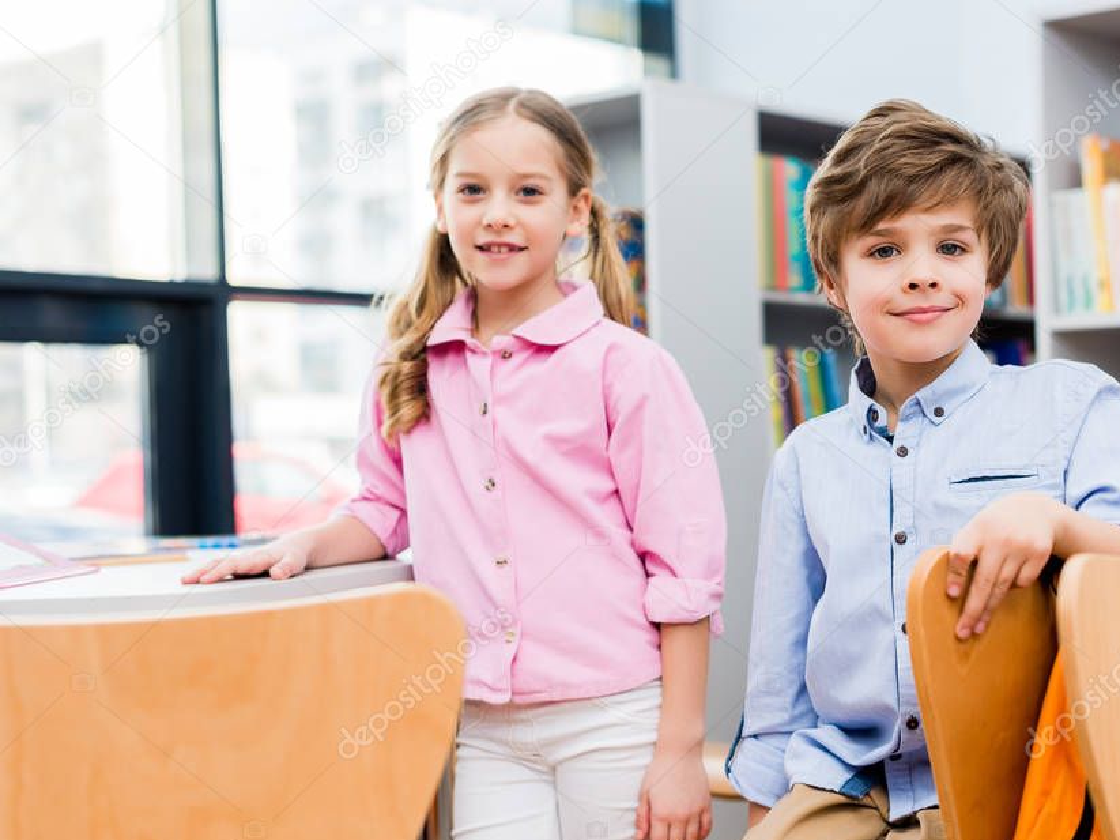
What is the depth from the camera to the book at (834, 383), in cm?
308.1
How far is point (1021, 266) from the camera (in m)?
3.467
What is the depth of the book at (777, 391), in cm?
293.8
